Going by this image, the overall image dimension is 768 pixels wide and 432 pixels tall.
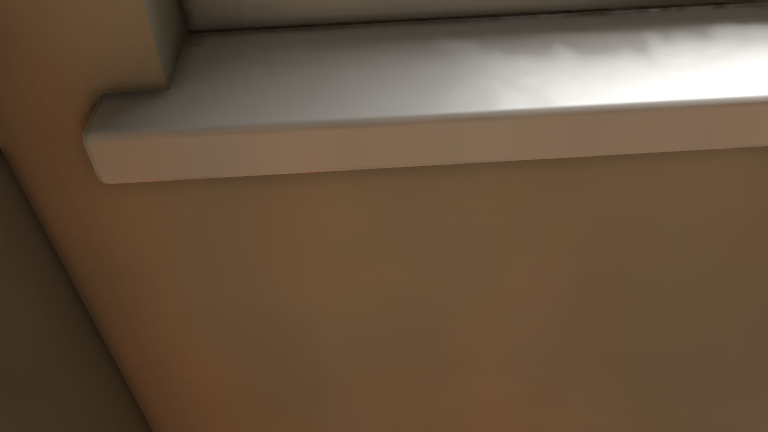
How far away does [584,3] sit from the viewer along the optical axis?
1.045 ft

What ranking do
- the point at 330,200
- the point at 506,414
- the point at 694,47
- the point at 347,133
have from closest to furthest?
the point at 347,133
the point at 694,47
the point at 330,200
the point at 506,414

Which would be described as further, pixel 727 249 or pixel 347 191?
pixel 727 249

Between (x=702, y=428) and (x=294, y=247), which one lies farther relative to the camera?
(x=702, y=428)

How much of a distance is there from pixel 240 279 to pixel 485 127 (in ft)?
0.554

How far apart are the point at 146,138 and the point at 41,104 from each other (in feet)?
0.191

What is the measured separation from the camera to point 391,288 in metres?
0.378

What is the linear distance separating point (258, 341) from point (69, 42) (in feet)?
0.677

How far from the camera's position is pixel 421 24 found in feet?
1.033

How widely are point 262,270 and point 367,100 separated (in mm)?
131

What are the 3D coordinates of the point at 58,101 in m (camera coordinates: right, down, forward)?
(-0.136, -0.048, 0.283)

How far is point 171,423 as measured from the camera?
46.5 cm

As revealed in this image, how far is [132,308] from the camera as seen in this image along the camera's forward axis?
378mm

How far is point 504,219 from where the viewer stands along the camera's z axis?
34.5 cm

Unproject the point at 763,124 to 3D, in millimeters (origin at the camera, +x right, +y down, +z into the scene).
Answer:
(153, -37, 272)

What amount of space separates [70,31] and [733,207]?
0.320 metres

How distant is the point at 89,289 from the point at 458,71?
0.753 ft

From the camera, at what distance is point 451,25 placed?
0.313 meters

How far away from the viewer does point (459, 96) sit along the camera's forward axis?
0.891 feet

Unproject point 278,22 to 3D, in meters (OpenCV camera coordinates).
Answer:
(-0.049, -0.091, 0.317)

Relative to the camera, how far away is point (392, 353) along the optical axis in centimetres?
42.1

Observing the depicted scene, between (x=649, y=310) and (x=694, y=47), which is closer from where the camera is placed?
(x=694, y=47)

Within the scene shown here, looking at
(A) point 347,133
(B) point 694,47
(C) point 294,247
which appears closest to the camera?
(A) point 347,133
